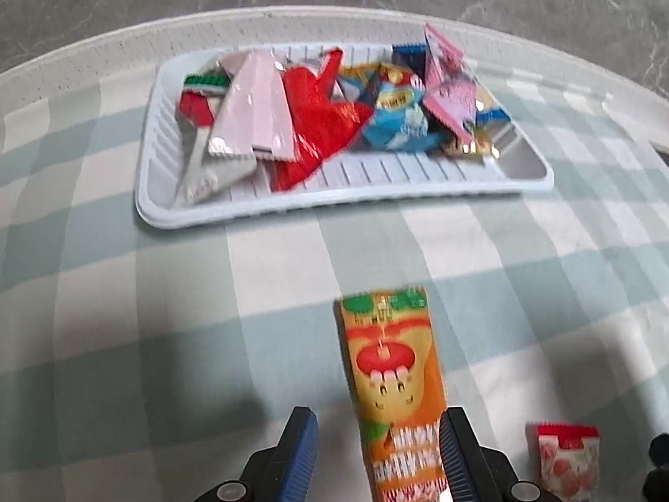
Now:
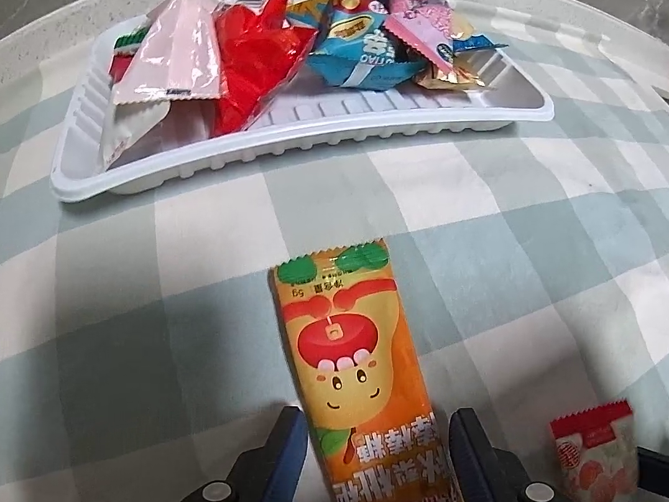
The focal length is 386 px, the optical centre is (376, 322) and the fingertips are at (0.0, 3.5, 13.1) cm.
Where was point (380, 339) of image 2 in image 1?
[416, 361]
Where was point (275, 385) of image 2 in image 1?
[334, 389]
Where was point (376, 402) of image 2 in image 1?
[410, 406]
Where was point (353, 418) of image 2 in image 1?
[392, 416]
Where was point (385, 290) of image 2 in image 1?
[422, 326]
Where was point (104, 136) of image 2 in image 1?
[188, 173]
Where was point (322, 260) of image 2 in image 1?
[377, 298]
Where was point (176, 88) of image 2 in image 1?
[260, 146]
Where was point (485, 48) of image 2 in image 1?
[501, 118]
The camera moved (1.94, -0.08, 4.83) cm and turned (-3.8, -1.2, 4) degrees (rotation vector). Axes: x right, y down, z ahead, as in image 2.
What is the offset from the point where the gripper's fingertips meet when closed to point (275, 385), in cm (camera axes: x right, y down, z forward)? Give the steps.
Match in image 1: (334, 389)
Lens distortion: small
With the camera's turn undone = (334, 389) rotated by (3.8, 1.2, -4) degrees = (346, 365)
Disparity in x = 346 - 275 = 71 px
Pixels from centre = 346 - 376 = -30 px
Depth = (focal length * move right - pixels from centre * move ahead) / disparity = (386 * 1.94 - (-30) * 4.83) / 71 = (748.84 - (-144.9)) / 71 = 893.74 / 71 = 12.6 cm
Right of the camera = (x - centre x) * depth / focal length = (275 - 376) * 12.6 / 386 = -3.3 cm
Down from the camera = (y - centre y) * depth / focal length = (385 - 322) * 12.6 / 386 = 2.1 cm
From the fingertips = (right, down, depth) - fingertips = (-3.3, 2.1, 12.6) - (0.0, 3.5, 13.1) = (-3.3, -1.4, -0.5) cm
Between the fingers? maybe
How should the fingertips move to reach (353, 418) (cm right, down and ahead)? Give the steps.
Match in image 1: (392, 416)
Lens distortion: small
With the camera's turn undone = (392, 416) rotated by (3.8, 1.2, -4) degrees = (405, 388)
Disparity in x = 405 - 353 = 52 px
Pixels from centre = 405 - 376 = 29 px
Depth = (focal length * move right - pixels from centre * move ahead) / disparity = (386 * 1.94 - 29 * 4.83) / 52 = (748.84 - 140.07) / 52 = 608.77 / 52 = 11.7 cm
Right of the camera = (x - centre x) * depth / focal length = (353 - 376) * 11.7 / 386 = -0.7 cm
Down from the camera = (y - centre y) * depth / focal length = (418 - 322) * 11.7 / 386 = 2.9 cm
From the fingertips = (right, down, depth) - fingertips = (-0.7, 2.9, 11.7) - (0.0, 3.5, 13.1) = (-0.7, -0.6, -1.4) cm
Between the fingers? yes
